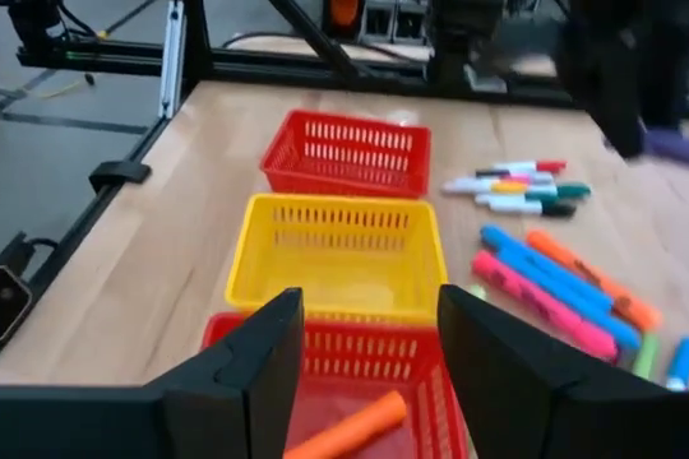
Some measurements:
From the camera's view, is it false that the pale green marker at <650, 352> is to the left of the gripper? Format: JSON
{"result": "yes"}
With x increasing rightward, is the step dx from the image centre to the pale green marker at <650, 352> positive? Format: JSON
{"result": "yes"}
